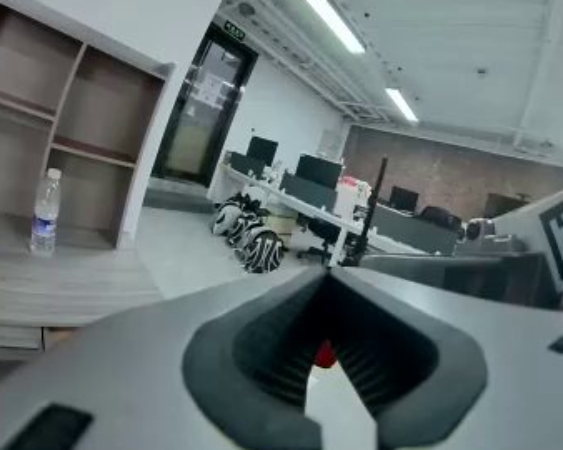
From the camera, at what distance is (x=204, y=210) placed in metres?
3.65

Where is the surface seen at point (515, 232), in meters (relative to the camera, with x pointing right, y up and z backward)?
(0.183, -0.018, -0.155)

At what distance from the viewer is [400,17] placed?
175.4 centimetres

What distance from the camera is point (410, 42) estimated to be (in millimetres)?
2081

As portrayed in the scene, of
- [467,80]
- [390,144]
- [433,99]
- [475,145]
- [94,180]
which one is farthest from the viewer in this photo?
[390,144]

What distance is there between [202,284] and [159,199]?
1623mm

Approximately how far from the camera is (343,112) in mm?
4709

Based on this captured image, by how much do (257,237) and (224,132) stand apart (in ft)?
6.72

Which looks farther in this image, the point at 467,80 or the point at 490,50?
the point at 467,80

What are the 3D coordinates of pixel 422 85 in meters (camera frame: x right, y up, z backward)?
(2.083, 1.989, -2.955)

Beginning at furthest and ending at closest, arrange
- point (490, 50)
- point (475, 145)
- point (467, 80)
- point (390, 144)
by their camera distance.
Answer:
point (390, 144) → point (475, 145) → point (467, 80) → point (490, 50)

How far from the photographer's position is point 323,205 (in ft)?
8.72

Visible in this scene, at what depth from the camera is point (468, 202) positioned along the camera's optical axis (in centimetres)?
371.0

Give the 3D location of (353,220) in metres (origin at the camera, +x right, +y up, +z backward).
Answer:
(0.725, 0.025, -2.511)

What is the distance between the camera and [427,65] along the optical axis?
2392mm

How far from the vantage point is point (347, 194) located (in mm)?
2567

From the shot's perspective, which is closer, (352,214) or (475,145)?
(352,214)

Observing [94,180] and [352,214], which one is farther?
[352,214]

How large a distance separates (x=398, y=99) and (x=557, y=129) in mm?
2558

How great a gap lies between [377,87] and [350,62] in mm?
780

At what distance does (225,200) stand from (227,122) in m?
1.22

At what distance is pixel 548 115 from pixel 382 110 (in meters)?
2.84

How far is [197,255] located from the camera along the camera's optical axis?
2.45 metres
